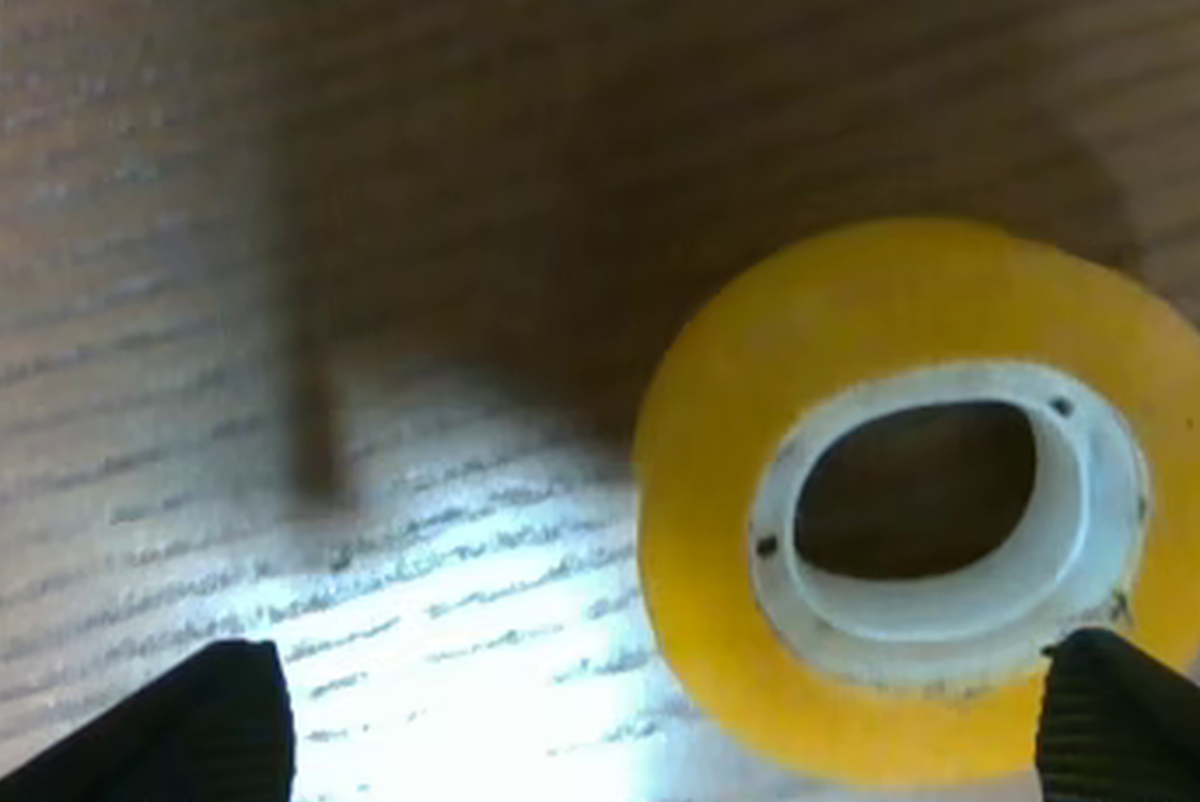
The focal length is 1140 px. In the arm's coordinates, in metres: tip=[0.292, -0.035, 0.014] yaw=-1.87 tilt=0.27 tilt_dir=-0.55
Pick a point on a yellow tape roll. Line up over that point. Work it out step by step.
Yellow tape roll: pixel (869, 677)
Where the gripper would land: (643, 645)
Error right in the image ~ 0.021 m
Error up in the image ~ -0.003 m
Image right, in the arm's axes = (cos(yaw), sin(yaw)) = (cos(-1.87), sin(-1.87)) = (-0.295, -0.956)
Image up, in the arm's axes = (-sin(yaw), cos(yaw)) = (0.956, -0.295)
Move = error right * image right + error up * image up = 0.021 * (-0.295, -0.956) + (-0.003) * (0.956, -0.295) = (-0.009, -0.019) m
Target = tip + move = (0.292, -0.035) + (-0.009, -0.019) = (0.283, -0.054) m
Distance to move = sqrt((-0.009)**2 + (-0.019)**2) = 0.021 m
Lined up already (within 0.02 m)? 0.021 >= 0.02, so no
